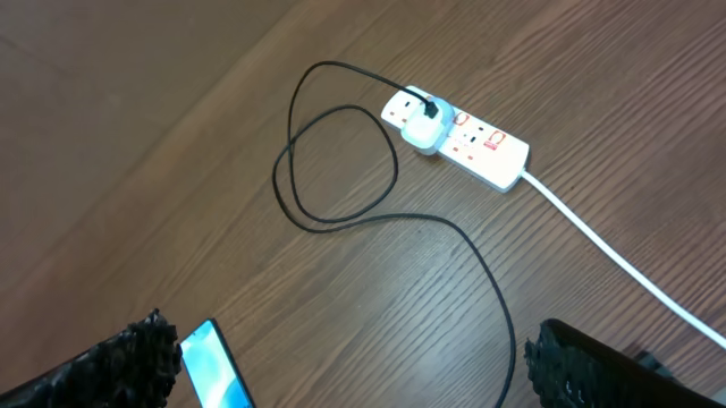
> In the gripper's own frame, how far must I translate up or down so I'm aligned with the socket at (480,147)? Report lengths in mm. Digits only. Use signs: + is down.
58
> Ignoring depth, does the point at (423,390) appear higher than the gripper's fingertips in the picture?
no
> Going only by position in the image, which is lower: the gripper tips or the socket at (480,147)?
the gripper tips
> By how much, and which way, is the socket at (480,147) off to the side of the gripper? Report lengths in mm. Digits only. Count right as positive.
150
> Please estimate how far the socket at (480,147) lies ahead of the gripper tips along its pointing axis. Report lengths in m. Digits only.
0.380
